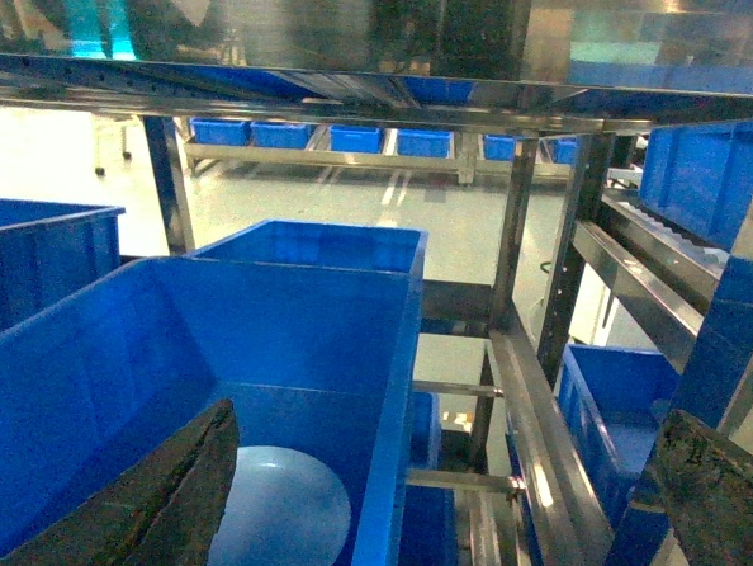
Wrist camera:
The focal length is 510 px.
What is the separation between the fingertips and the tray near <273, 524>? -> 39.5 centimeters.
